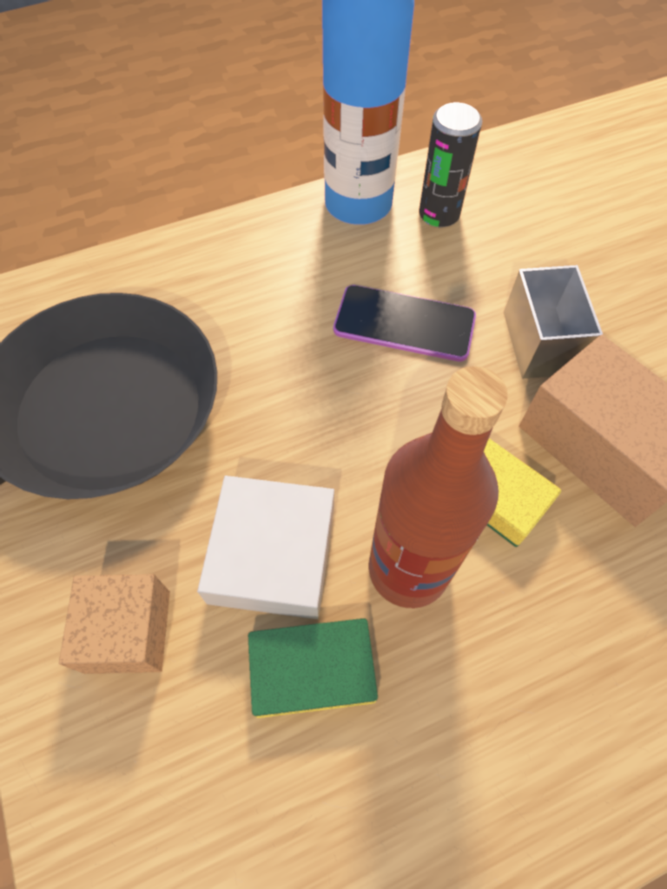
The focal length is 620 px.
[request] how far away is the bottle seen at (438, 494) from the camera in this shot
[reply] 367 millimeters, roughly.
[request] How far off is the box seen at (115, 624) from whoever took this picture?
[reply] The box seen at (115, 624) sits about 491 millimeters away.
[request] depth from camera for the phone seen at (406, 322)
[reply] Roughly 694 millimeters from the viewpoint.
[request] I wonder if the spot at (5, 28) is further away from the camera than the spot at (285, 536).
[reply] yes
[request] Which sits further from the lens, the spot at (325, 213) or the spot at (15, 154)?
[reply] It would be the spot at (15, 154).
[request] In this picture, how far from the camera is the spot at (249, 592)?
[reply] Close to 516 millimeters.
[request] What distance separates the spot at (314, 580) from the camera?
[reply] I'd estimate 521 millimeters.
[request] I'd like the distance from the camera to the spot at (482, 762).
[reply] Depth: 499 millimeters.
